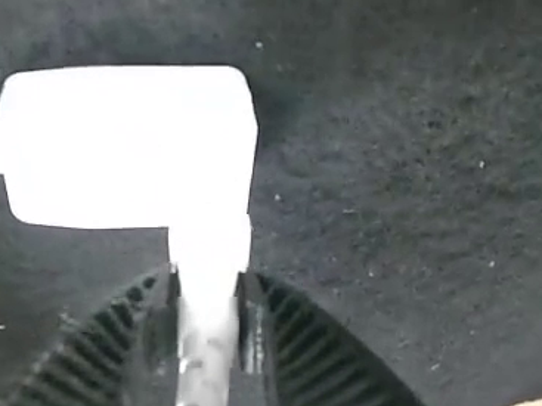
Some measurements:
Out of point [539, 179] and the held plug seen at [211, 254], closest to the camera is the held plug seen at [211, 254].
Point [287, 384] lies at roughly 10.0 centimeters from the camera.
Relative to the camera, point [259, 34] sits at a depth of 13.2 centimeters.
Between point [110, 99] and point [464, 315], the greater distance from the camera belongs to point [464, 315].
